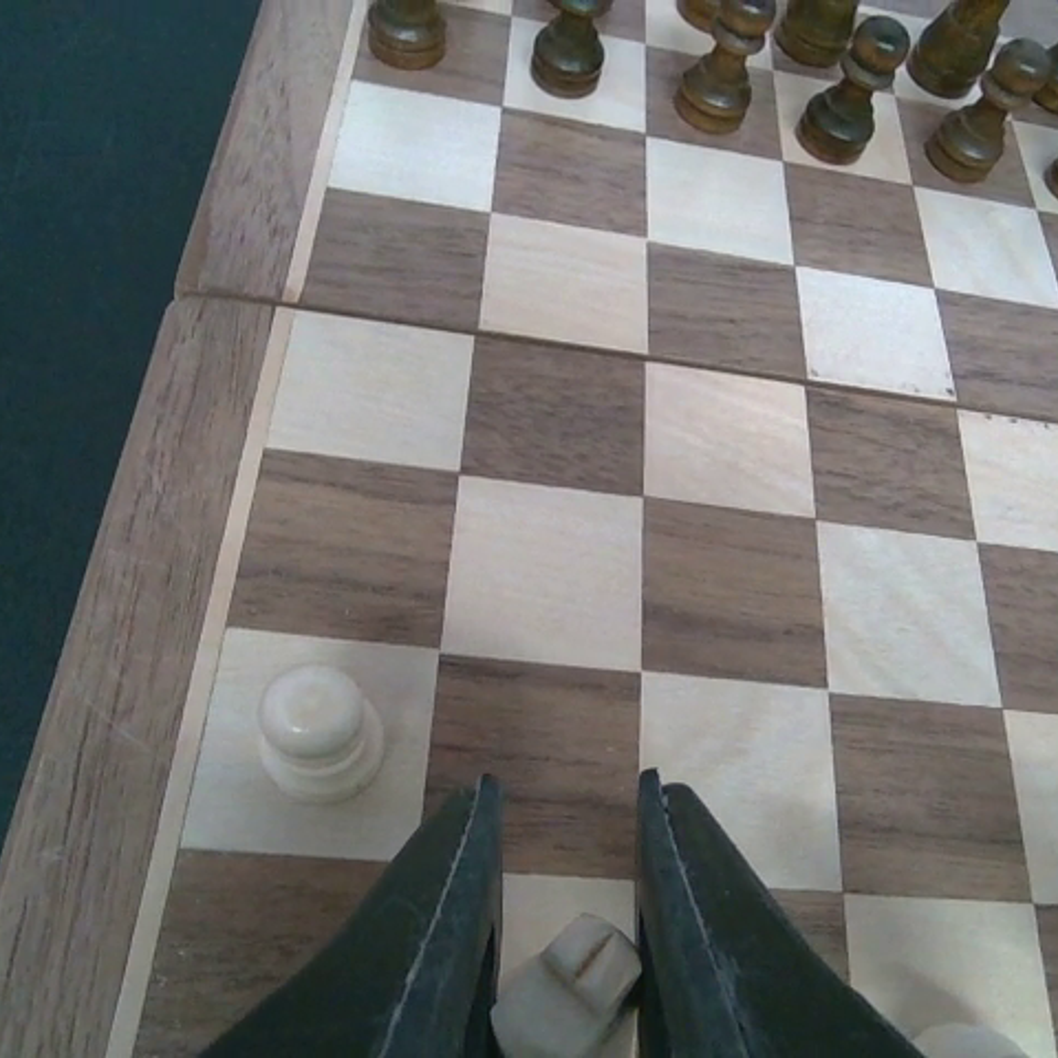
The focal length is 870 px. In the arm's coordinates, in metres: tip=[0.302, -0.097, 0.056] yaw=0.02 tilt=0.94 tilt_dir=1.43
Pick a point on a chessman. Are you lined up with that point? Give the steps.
Chessman: at (567, 984)
Spot straight below the gripper: (532, 860)
Error right in the image: about -0.002 m
Error up in the image: about -0.015 m
Image right, in the arm's axes = (cos(yaw), sin(yaw)) = (cos(0.02), sin(0.02)) = (1.000, 0.020)
Image up, in the arm's axes = (-sin(yaw), cos(yaw)) = (-0.020, 1.000)
Move = error right * image right + error up * image up = -0.002 * (1.000, 0.020) + (-0.015) * (-0.020, 1.000) = (-0.002, -0.015) m
Goal = tip + move = (0.302, -0.097) + (-0.002, -0.015) = (0.300, -0.112) m
Distance to move = sqrt((-0.002)^2 + (-0.015)^2) = 0.015 m
Lined up (within 0.02 m)? 0.015 < 0.02, so yes
